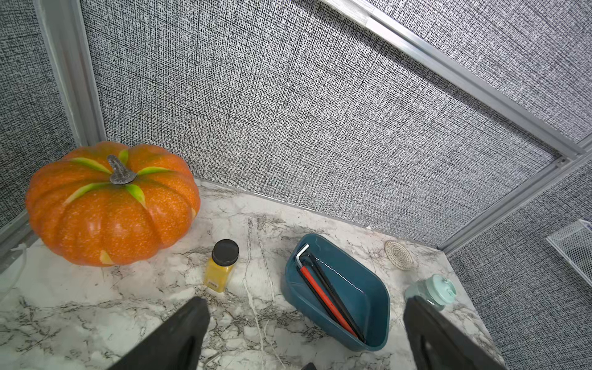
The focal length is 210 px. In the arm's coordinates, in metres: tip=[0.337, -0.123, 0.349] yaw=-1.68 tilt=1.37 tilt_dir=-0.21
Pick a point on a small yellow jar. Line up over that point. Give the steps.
Small yellow jar: at (225, 253)
Where the gripper would land: below the picture
Error right in the picture: about -0.035 m
Error up in the picture: about 0.160 m
Picture right, in the arm's axes = (cos(yaw), sin(yaw)) = (cos(-1.68), sin(-1.68)) = (-0.109, -0.994)
Picture up, in the arm's axes = (-sin(yaw), cos(yaw)) = (0.994, -0.109)
Move = error right * picture right + error up * picture up = -0.035 * (-0.109, -0.994) + 0.160 * (0.994, -0.109) = (0.163, 0.017) m
Target = tip + move = (0.337, -0.123) + (0.163, 0.017) = (0.500, -0.106) m
Distance to move = sqrt(0.163^2 + 0.017^2) = 0.164 m
Lined up to begin with (within 0.02 m)? 0.164 >= 0.02, so no
